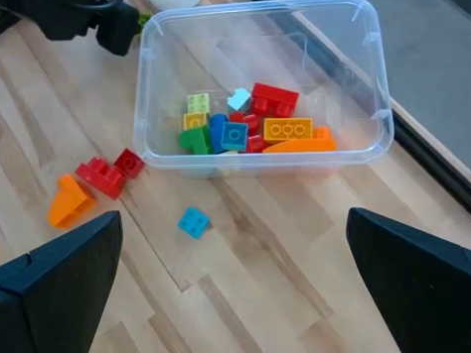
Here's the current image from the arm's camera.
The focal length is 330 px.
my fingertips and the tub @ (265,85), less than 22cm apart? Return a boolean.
False
